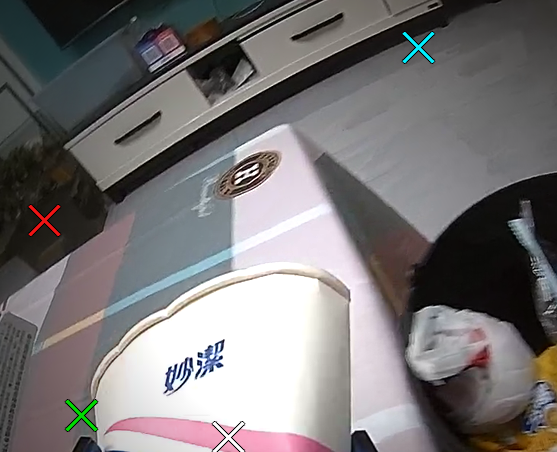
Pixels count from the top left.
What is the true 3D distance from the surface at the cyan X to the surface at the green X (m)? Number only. 1.81
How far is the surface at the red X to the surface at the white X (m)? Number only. 1.93
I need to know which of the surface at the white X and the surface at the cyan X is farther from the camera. surface at the cyan X
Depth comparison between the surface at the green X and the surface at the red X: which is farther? surface at the red X
